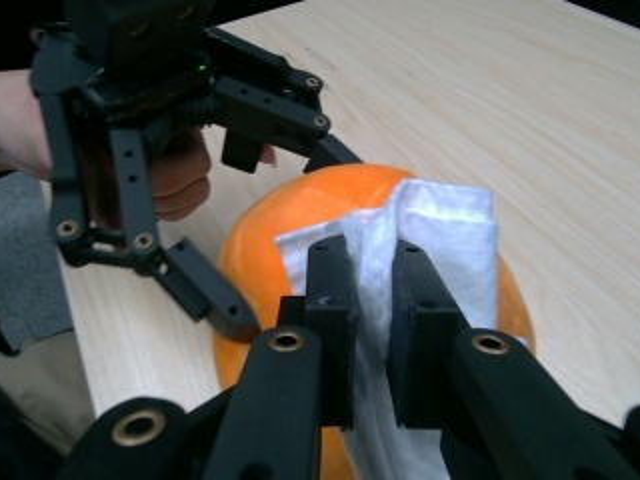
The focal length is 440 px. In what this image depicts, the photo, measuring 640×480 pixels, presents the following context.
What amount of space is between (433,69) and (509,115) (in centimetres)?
9.8

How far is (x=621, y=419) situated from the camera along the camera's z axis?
0.208m

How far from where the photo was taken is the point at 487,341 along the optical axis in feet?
0.223

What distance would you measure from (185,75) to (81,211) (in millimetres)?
68

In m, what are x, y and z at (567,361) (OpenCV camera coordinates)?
(0.131, 0.064, 0.229)

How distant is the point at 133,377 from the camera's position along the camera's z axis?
0.236m

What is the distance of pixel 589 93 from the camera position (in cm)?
39.1

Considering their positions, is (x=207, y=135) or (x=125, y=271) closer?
(x=125, y=271)

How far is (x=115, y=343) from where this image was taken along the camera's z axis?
0.818ft

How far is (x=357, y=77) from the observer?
0.429 metres

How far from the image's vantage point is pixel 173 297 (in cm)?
14.5

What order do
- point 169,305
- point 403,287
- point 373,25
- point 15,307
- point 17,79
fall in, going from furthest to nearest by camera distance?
point 15,307 > point 373,25 > point 169,305 > point 17,79 > point 403,287

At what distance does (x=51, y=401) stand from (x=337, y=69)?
0.382 meters

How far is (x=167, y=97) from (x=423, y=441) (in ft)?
0.484

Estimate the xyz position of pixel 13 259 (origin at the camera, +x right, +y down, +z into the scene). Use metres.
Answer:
(-0.845, 0.052, 1.188)

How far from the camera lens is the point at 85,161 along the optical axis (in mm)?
161

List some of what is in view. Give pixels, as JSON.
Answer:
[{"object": "ball", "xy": [297, 227]}]

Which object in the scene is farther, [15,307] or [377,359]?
[15,307]
